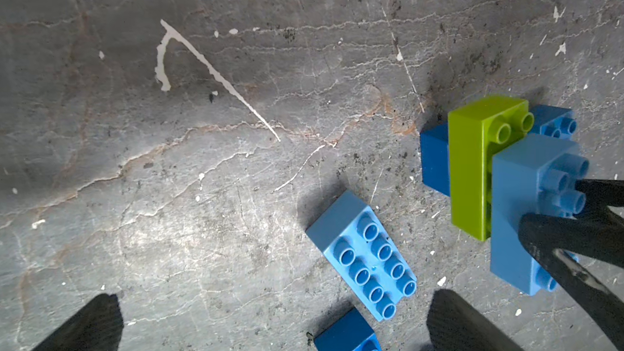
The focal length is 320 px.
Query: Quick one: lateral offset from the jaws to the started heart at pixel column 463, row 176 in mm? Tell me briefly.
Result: Should be 97 millimetres right.
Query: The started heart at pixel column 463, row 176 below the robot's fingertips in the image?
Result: No.
